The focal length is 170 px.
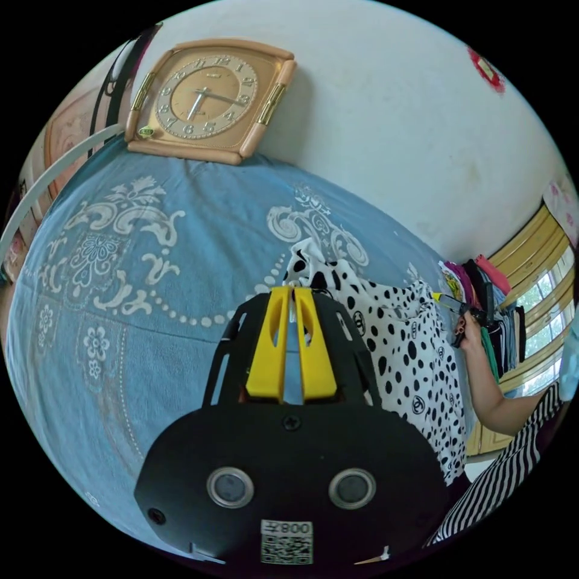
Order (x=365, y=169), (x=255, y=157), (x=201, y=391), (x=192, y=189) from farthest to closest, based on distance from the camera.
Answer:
1. (x=365, y=169)
2. (x=255, y=157)
3. (x=192, y=189)
4. (x=201, y=391)

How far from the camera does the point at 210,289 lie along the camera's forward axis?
0.691 ft

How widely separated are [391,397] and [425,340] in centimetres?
22.4

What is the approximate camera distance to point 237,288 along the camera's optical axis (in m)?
0.229

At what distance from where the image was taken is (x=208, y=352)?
175 mm

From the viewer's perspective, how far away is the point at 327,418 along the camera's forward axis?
47 mm

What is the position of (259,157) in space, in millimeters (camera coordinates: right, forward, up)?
(-112, 452, 458)

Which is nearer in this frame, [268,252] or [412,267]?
[268,252]

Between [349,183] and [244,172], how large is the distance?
438 millimetres

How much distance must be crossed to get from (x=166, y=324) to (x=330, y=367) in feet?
0.631

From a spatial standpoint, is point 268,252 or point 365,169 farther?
point 365,169

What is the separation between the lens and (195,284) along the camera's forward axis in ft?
0.670

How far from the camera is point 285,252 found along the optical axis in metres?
0.299

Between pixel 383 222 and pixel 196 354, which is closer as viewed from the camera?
pixel 196 354

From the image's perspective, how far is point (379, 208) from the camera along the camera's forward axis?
696 millimetres

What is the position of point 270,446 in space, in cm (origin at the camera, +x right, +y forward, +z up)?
(-0.7, 4.0, -4.7)

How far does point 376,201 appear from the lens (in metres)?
0.660

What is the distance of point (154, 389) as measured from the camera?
5.03 inches

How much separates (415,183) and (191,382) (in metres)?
0.993

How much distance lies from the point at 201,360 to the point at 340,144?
72.4 cm

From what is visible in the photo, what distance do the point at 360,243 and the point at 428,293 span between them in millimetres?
310

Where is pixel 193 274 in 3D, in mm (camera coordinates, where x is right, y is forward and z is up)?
(-136, 209, 28)

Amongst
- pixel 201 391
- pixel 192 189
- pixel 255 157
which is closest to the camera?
pixel 201 391
